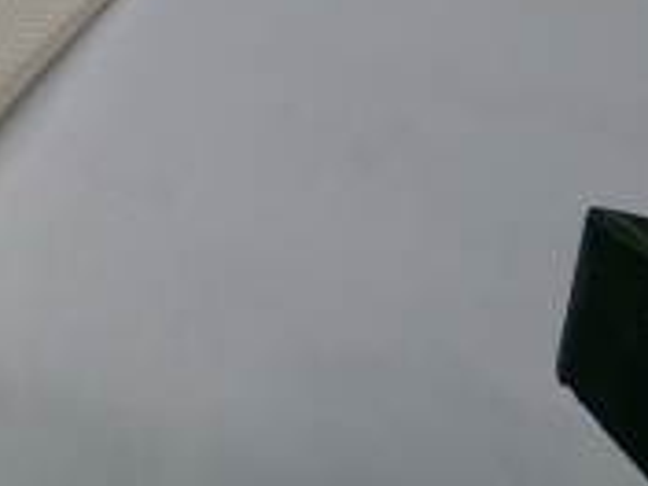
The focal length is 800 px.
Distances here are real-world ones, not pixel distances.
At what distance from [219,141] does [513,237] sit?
82 millimetres

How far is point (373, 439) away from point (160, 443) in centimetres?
4.4

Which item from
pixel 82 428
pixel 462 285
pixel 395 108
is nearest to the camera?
pixel 82 428

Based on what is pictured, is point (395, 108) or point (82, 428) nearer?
point (82, 428)

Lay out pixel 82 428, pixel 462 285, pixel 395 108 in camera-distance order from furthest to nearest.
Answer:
pixel 395 108
pixel 462 285
pixel 82 428

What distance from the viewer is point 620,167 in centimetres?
23.4

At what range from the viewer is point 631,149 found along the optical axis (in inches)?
9.44

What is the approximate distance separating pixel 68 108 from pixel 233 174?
0.187 ft

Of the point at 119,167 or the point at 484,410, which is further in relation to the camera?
the point at 119,167

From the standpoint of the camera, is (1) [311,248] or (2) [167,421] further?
(1) [311,248]

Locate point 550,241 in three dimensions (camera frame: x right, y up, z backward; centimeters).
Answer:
(5.5, 0.1, -21.3)

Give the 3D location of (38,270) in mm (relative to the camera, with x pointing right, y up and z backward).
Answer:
(-70, -7, -189)

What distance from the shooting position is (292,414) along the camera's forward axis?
0.561 ft

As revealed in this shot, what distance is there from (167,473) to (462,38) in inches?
6.91

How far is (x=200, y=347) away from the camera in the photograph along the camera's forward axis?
0.18 meters

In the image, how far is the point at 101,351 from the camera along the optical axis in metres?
0.18

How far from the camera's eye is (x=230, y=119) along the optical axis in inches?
9.20

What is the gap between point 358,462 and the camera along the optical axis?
16.6 cm

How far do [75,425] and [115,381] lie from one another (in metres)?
0.01

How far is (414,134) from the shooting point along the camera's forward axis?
0.775ft

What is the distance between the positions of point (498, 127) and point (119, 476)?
0.15 m

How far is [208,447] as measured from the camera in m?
0.16

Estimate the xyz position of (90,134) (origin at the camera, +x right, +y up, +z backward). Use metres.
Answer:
(-0.068, 0.031, -0.224)
